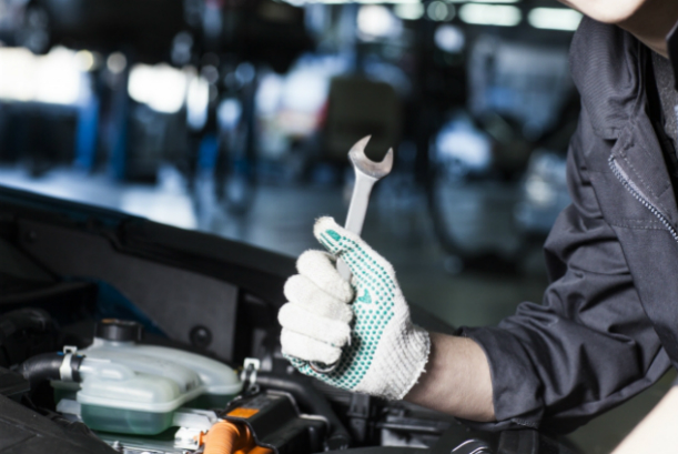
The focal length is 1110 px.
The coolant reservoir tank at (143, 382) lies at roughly 111 cm from the camera.
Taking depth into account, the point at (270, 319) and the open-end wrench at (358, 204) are 36 cm apart.
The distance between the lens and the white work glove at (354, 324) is 102 cm.
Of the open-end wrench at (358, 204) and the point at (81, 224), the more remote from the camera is the point at (81, 224).
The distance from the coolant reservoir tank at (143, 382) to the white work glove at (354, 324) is 24 cm.
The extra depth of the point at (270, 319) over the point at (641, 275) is 22 cm.
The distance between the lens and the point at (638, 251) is 112 cm.
